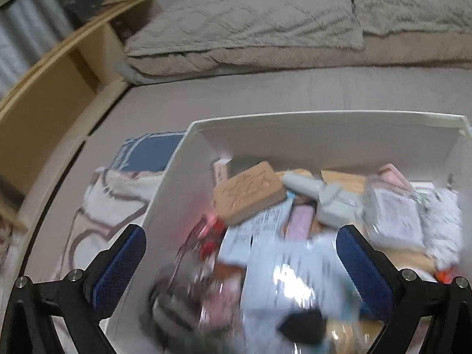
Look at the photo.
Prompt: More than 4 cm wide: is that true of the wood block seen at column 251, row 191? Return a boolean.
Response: True

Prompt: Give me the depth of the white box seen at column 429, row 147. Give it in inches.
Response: 6.9

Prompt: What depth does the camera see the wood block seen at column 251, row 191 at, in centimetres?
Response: 23.7

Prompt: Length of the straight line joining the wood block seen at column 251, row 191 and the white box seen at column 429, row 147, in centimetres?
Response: 20.2

